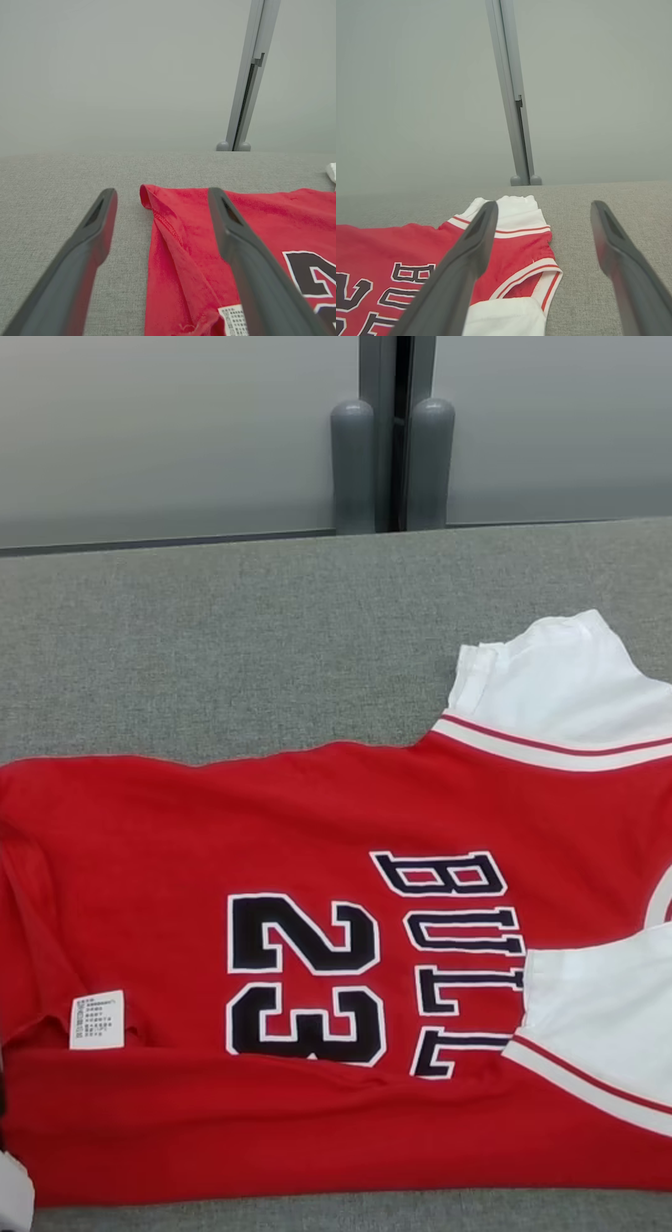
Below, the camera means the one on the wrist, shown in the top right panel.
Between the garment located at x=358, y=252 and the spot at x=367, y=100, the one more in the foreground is the garment located at x=358, y=252.
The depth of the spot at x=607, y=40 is 58.7 centimeters.
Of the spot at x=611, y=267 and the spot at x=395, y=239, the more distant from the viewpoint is the spot at x=395, y=239.
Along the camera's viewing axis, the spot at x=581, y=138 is 70.4 centimeters out.
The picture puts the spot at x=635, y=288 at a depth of 5.8 centimeters.
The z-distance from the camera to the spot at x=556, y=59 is 64.3 centimeters.
